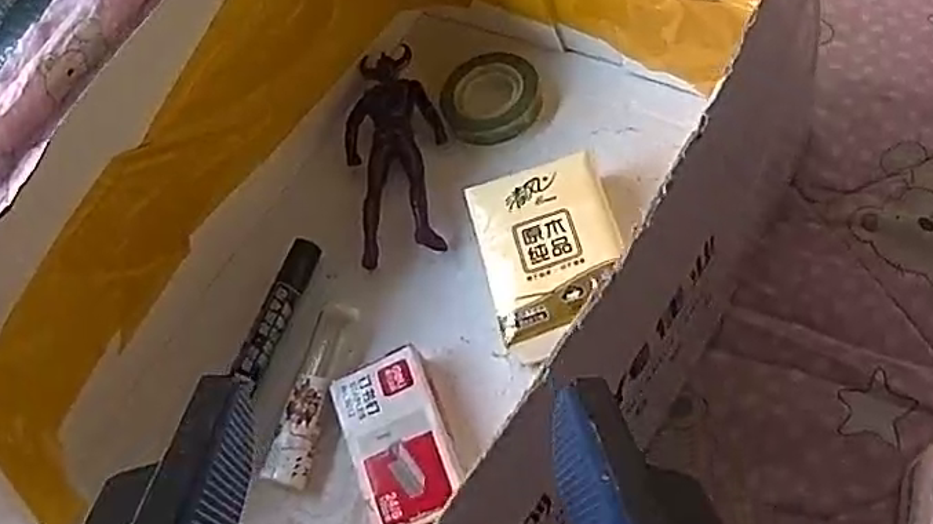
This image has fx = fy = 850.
Operator: With image x growing to the right, if the target is the tape roll and the gripper is at the small packet at (314,399), is the error (target x minus gripper x) negative or positive?
Robot: positive
Operator: Does a tool sliding straight from the small packet at (314,399) to the tape roll move toward the image's right edge?
Robot: yes
Operator: Dragging the white box at (691,293) to the right in the image: toward the centre or away from the centre?
Robot: away from the centre
Operator: If the dark figurine tows the tissue pack behind it, which way is the pair heading in the image, left or right?
Robot: left
